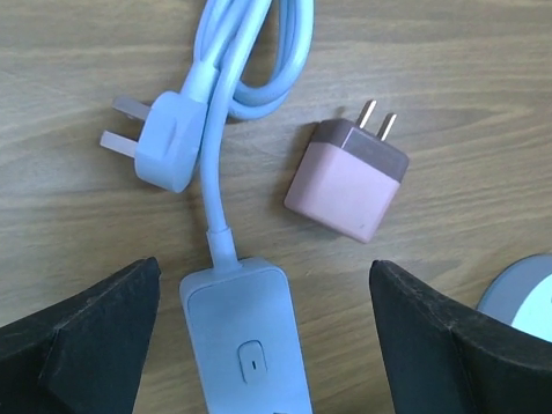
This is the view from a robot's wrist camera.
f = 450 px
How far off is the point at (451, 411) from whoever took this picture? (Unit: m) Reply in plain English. Seen from the camera, the point at (451, 411) lies at a depth of 0.081 meters.
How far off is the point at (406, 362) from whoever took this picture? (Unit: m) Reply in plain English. Seen from the camera, the point at (406, 362) lies at a depth of 0.110 meters.
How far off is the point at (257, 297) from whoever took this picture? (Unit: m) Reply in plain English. Seen from the camera, the point at (257, 297) lies at a depth of 0.185 meters.
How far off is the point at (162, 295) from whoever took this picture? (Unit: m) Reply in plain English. Seen from the camera, the point at (162, 295) lies at a depth of 0.200 meters.
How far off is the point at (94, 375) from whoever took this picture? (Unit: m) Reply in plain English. Seen from the camera, the point at (94, 375) lies at a depth of 0.100 meters.
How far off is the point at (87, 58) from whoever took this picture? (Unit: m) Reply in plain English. Seen from the camera, the point at (87, 58) lies at a depth of 0.180 meters.
